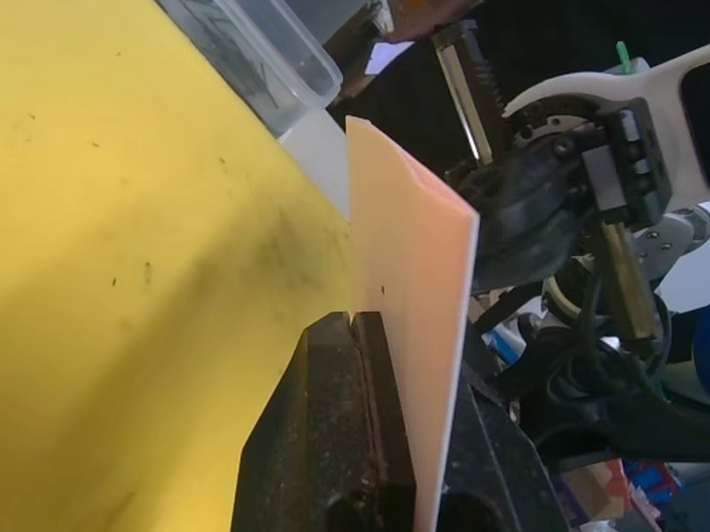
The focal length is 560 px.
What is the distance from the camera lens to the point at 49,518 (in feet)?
0.46

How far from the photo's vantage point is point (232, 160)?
0.35 meters

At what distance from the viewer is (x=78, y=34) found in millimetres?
292

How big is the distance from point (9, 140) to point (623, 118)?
0.21 meters

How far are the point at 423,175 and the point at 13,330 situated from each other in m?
0.15

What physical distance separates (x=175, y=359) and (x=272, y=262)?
0.11 meters

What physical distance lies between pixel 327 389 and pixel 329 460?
0.033 ft

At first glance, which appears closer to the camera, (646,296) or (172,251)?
(646,296)

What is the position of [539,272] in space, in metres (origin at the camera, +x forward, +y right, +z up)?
(0.156, 0.050, -0.002)

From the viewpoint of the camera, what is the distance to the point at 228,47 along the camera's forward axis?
0.42 metres

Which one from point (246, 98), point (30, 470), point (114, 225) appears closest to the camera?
point (30, 470)

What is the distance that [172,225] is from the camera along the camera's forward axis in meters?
0.26

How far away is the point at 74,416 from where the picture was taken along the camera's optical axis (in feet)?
0.54

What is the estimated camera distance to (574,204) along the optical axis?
0.558 ft

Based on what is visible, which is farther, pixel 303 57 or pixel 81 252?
pixel 303 57

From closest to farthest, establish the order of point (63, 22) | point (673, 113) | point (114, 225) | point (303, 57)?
point (673, 113)
point (114, 225)
point (63, 22)
point (303, 57)

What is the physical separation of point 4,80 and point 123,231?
0.259ft

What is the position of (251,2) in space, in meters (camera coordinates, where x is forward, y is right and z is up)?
(0.520, -0.096, 0.243)

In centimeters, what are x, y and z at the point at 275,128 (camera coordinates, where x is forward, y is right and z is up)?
(45.3, -6.5, 11.0)

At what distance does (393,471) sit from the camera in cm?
5.9

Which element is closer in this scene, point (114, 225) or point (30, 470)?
point (30, 470)

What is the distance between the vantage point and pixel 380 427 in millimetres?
63
